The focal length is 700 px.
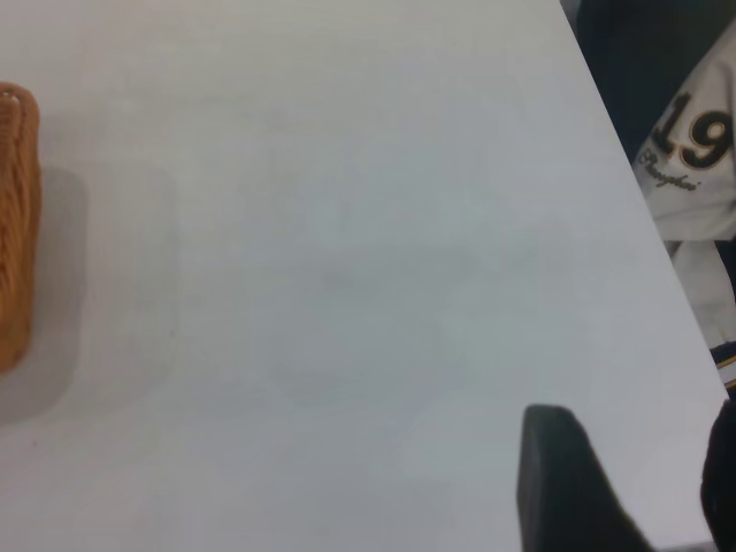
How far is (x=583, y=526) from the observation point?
87mm

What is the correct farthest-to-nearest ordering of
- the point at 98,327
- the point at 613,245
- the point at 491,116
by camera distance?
1. the point at 491,116
2. the point at 613,245
3. the point at 98,327

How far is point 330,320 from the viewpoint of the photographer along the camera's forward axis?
1.562 ft

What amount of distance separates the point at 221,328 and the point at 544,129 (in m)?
0.306

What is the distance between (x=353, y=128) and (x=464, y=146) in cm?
9.0

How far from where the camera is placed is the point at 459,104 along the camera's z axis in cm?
58.5

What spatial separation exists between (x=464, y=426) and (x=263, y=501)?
13.0 cm

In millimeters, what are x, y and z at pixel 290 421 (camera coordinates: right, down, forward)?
(-45, 88, 438)

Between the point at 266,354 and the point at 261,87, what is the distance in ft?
0.811

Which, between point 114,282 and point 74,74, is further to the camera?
point 74,74

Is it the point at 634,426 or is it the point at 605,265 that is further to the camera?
the point at 605,265

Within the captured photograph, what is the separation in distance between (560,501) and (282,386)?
36.8 cm

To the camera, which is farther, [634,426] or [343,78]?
[343,78]

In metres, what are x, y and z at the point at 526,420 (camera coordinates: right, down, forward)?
(0.103, 0.088, 0.441)

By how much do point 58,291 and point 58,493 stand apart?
14.0 centimetres

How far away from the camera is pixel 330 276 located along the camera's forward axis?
19.46 inches

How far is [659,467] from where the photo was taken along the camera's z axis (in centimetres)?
43.0

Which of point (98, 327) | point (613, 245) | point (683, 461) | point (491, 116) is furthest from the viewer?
point (491, 116)

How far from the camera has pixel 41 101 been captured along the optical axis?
57.4 centimetres

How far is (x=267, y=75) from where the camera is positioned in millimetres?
597

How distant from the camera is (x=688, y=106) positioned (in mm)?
629

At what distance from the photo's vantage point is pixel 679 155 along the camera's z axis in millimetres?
646

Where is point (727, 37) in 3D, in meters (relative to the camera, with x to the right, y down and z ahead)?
(0.314, -0.210, 0.606)
